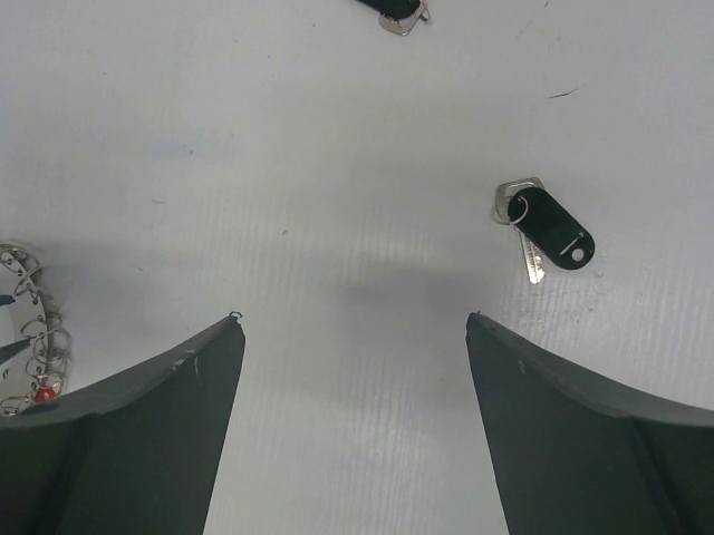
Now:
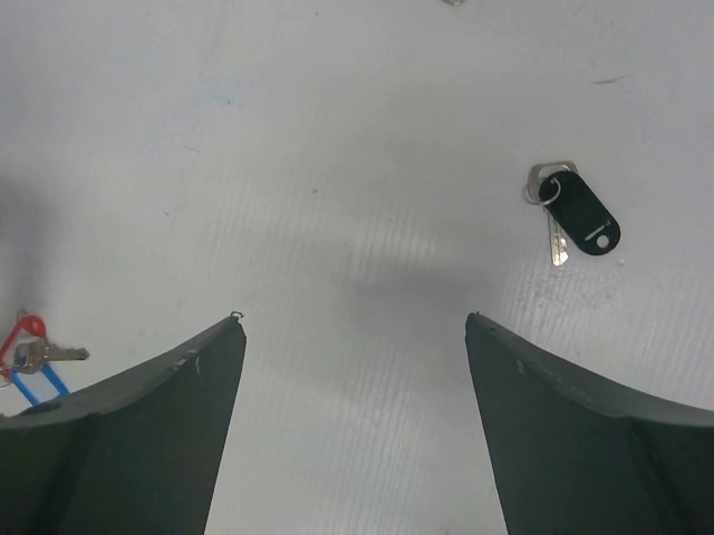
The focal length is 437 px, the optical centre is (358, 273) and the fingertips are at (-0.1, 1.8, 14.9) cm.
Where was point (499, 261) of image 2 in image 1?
[476, 284]
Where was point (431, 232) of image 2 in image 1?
[413, 247]
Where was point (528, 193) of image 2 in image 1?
[497, 213]
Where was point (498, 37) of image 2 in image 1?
[448, 62]
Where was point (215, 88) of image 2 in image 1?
[176, 139]
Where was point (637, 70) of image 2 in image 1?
[589, 82]
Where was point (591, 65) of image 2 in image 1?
[544, 80]
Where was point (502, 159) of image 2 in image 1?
[468, 182]
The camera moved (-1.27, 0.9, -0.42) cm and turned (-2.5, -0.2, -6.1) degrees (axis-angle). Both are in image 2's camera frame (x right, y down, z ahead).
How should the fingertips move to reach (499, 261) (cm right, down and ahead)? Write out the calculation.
In image 1: (476, 284)
Lens distortion: small
Without the rotation = (476, 284) rotated by (2.5, 0.2, 6.1) degrees = (477, 278)
Shift in x = 477 − 499 = -22 px
Pixels from centre = 477 − 358 = 119 px
Depth = (focal length × move right − pixels from centre × move ahead) / shift = (437 × (-1.27) − 119 × (-0.42)) / (-22) = (-554.99 − (-49.98)) / (-22) = -505.01 / (-22) = 23.0 cm
Right of the camera = (x − centre x) × depth / focal length = (499 − 358) × 23.0 / 437 = 7.4 cm
Down from the camera = (y − centre y) × depth / focal length = (261 − 273) × 23.0 / 437 = -0.6 cm
Offset = (right, down, depth) − fingertips = (7.4, -0.6, 23.0) − (-0.1, 1.8, 14.9) = (7.5, -2.4, 8.1) cm
Between the fingers? no
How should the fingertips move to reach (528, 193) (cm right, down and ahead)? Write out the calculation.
In image 1: (497, 213)
Lens distortion: small
Without the rotation = (497, 213) rotated by (2.5, 0.2, 6.1) degrees = (506, 209)
Shift in x = 506 − 528 = -22 px
Pixels from centre = 506 − 358 = 148 px
Depth = (focal length × move right − pixels from centre × move ahead) / shift = (437 × (-1.27) − 148 × (-0.42)) / (-22) = (-554.99 − (-62.16)) / (-22) = -492.83 / (-22) = 22.4 cm
Right of the camera = (x − centre x) × depth / focal length = (528 − 358) × 22.4 / 437 = 8.7 cm
Down from the camera = (y − centre y) × depth / focal length = (193 − 273) × 22.4 / 437 = -4.1 cm
Offset = (right, down, depth) − fingertips = (8.7, -4.1, 22.4) − (-0.1, 1.8, 14.9) = (8.8, -5.9, 7.5) cm
Between the fingers? no
